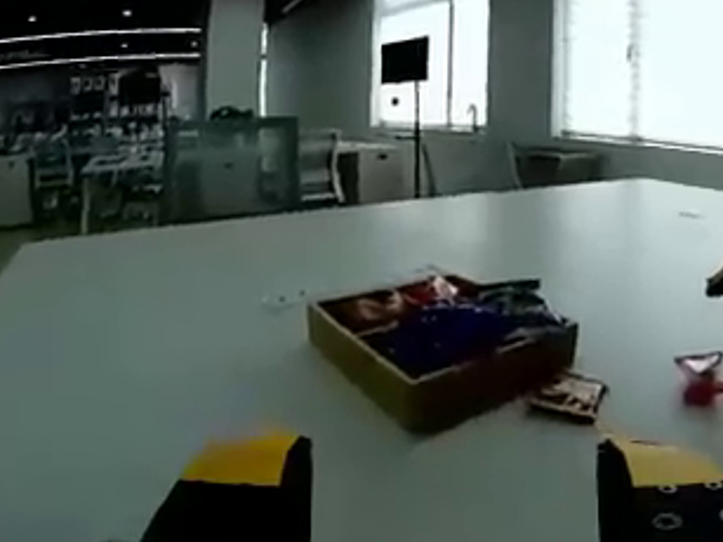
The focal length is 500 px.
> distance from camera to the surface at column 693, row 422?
Around 0.337 m.
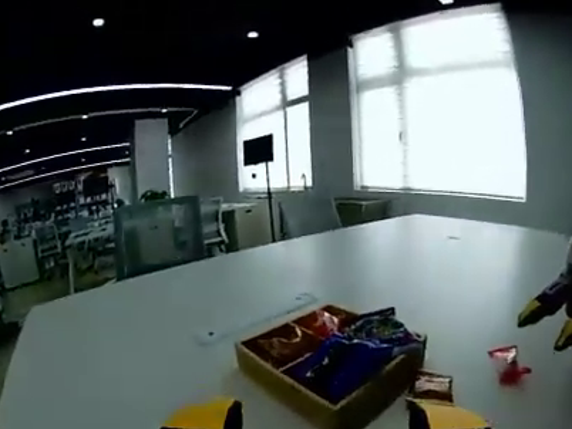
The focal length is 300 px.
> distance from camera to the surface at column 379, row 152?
Around 2.834 m.
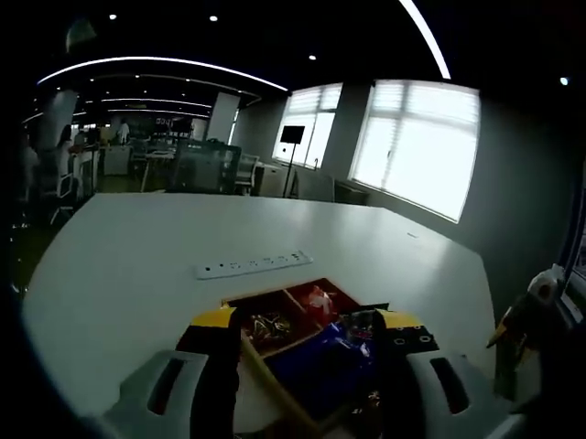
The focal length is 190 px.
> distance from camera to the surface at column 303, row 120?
Around 3.588 m.
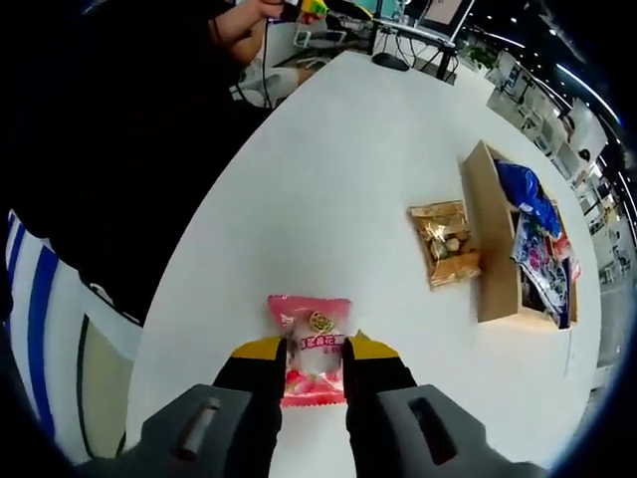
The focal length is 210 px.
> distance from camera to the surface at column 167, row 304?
Around 0.123 m.
